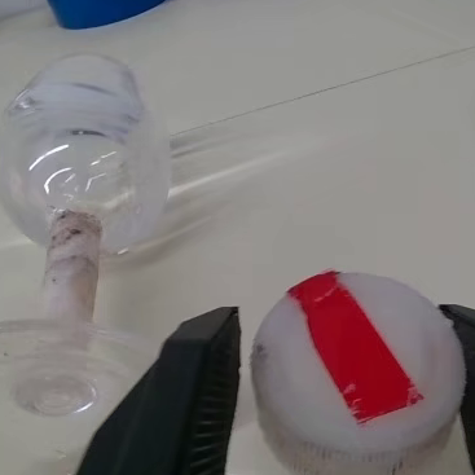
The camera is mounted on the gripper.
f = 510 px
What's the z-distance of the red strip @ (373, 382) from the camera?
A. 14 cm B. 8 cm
B.
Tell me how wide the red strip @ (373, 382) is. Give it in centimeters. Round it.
1 cm
